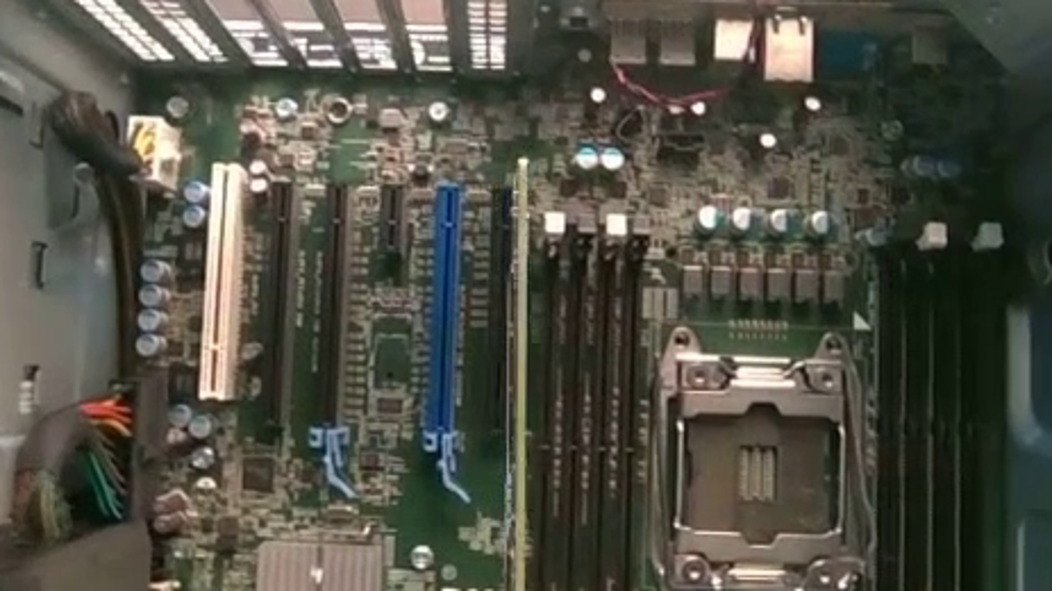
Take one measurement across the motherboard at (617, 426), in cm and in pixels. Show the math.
True span ≈ 30.1 cm
Edge pixels: (170, 431), (992, 422)
Span in the image = √((992 − 170)² + (431 − 422)²) = 822 px
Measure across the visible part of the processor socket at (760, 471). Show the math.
True span ≈ 7.3 cm
Edge pixels: (660, 474), (860, 470)
Span in the image = √((860 − 660)² + (474 − 470)²) = 200 px
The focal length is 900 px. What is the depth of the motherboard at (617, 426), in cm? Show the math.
Depth = focal length × true span ÷ span in the image = 900 × 30.1 ÷ 822 = 33.0 cm
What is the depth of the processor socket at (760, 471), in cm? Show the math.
Depth = focal length × true span ÷ span in the image = 900 × 7.3 ÷ 200 = 32.9 cm
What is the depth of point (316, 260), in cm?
33.7
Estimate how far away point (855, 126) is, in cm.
33.7
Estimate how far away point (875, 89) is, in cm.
33.8
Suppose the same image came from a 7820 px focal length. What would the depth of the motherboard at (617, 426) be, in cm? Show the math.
Depth = focal length × true span ÷ span in the image = 7820 × 30.1 ÷ 822 = 286.4 cm
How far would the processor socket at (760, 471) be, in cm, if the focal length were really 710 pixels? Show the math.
Depth = focal length × true span ÷ span in the image = 710 × 7.3 ÷ 200 = 25.9 cm
